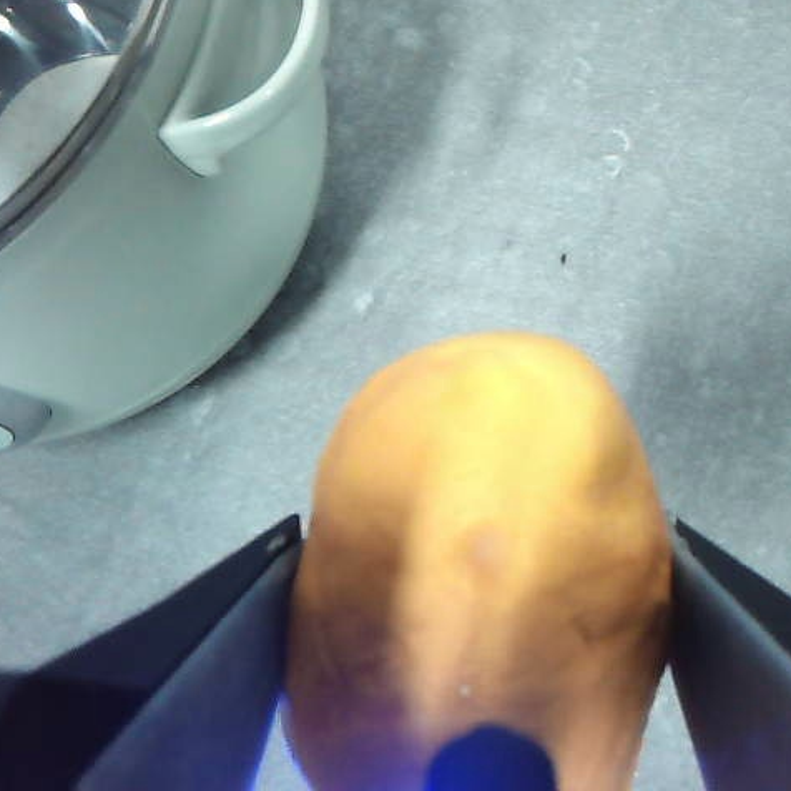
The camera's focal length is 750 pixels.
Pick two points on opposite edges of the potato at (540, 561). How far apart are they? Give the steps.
True size ≈ 5.5 cm
Edge pixels: (301, 561), (672, 561)
Apparent size = 672 − 301 = 371 px
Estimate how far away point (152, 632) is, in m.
0.09
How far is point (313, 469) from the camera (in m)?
0.31
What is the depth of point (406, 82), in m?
0.34
